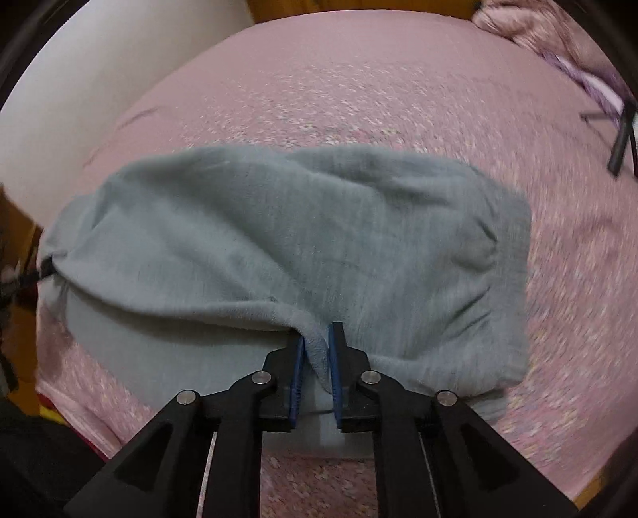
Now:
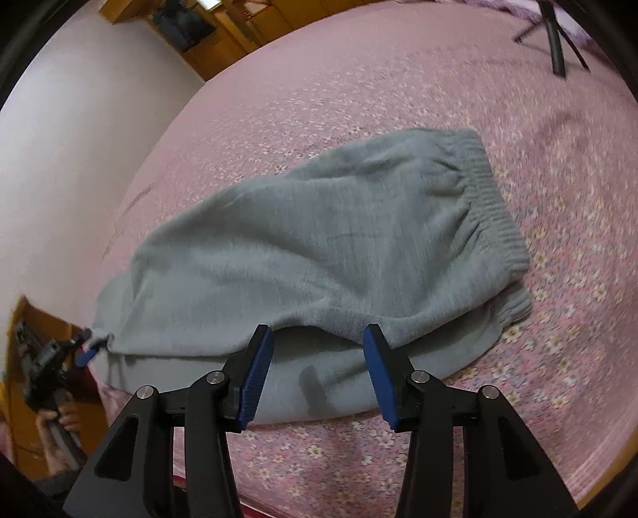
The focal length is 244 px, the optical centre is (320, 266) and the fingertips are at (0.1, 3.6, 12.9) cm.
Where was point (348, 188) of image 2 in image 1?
[360, 202]
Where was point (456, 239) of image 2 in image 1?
[458, 321]
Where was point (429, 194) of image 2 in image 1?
[453, 261]
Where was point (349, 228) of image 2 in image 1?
[343, 253]
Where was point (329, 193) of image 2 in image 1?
[335, 199]
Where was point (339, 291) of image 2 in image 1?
[308, 318]
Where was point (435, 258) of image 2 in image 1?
[427, 335]
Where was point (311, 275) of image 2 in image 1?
[278, 291]
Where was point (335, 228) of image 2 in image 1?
[327, 247]
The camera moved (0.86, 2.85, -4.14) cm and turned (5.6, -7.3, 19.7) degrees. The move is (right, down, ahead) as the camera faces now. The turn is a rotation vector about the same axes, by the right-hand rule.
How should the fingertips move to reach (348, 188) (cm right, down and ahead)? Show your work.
Same point in image 1: (360, 202)
Lens distortion: small
Without the rotation = (360, 202) rotated by (-5.6, 7.3, -19.7) degrees = (371, 210)
Disparity in x = 371 - 348 = 23 px
Pixels from centre = 371 - 320 = 51 px
Depth = (focal length * move right - pixels from centre * move ahead) / disparity = (244 * 0.86 - 51 * (-4.14)) / 23 = (209.84 - (-211.14)) / 23 = 420.98 / 23 = 18.3 cm
Right of the camera ~ 2.2 cm
Down from the camera ~ -6.1 cm
From the fingertips = (right, down, depth) - fingertips = (2.2, -6.1, 18.3) - (0.1, 3.6, 12.9) = (2.1, -9.7, 5.4) cm
Between the fingers? no
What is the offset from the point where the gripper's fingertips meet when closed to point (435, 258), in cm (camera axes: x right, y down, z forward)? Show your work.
Same point in image 1: (427, 335)
Lens distortion: large, but it has little effect on this depth
Without the rotation = (427, 335) rotated by (-5.6, 7.3, -19.7) degrees = (493, 317)
Disparity in y = 317 - 258 = 59 px
Pixels from centre = 317 - 266 = 51 px
Depth = (focal length * move down - pixels from centre * move ahead) / disparity = (244 * 2.85 - 51 * (-4.14)) / 59 = (695.4 - (-211.14)) / 59 = 906.54 / 59 = 15.4 cm
Right of the camera ~ 7.9 cm
Down from the camera ~ -0.6 cm
From the fingertips = (right, down, depth) - fingertips = (7.9, -0.6, 15.4) - (0.1, 3.6, 12.9) = (7.8, -4.2, 2.5) cm
Between the fingers? no
